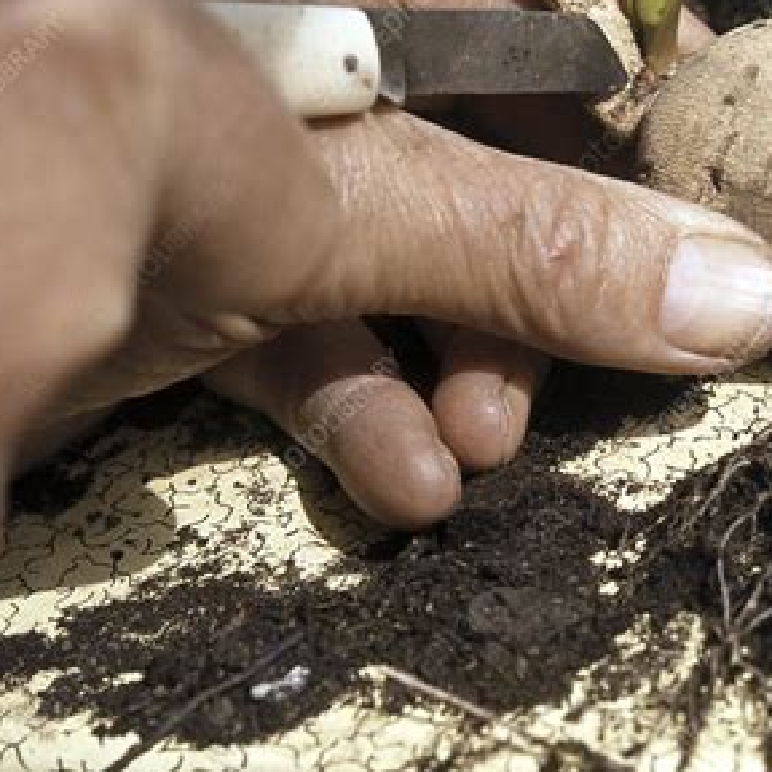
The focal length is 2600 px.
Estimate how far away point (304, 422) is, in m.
0.362
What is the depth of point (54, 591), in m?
0.357
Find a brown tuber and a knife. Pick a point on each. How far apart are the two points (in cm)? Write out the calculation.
Brown tuber: pixel (751, 105), depth ≈ 37.2 cm
Knife: pixel (414, 54), depth ≈ 34.7 cm
Difference across the image ≈ 4.7 cm
Depth difference = 37.2 - 34.7 = 2.5 cm
Distance = √(difference across the image² + depth difference²) = √(4.7² + 2.5²) = 5.3 cm
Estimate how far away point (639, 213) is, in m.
0.343
